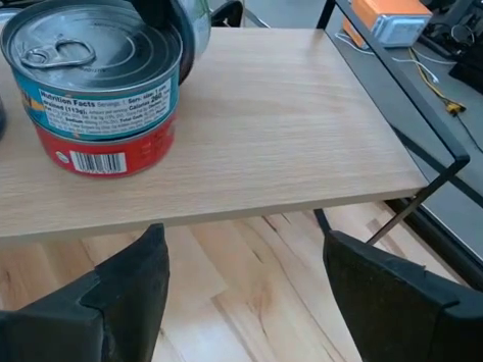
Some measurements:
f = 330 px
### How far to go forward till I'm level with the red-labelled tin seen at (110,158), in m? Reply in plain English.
Still 0.071m.

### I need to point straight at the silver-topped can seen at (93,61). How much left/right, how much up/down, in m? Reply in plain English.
Shift 0.070m left and 0.056m up.

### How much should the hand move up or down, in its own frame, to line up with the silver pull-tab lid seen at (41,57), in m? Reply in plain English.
You'd move 0.058m up.

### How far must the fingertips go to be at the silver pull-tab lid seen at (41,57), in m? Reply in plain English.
Approximately 0.125m.

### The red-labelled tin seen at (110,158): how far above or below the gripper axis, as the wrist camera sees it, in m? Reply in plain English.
Looks like 0.008m up.

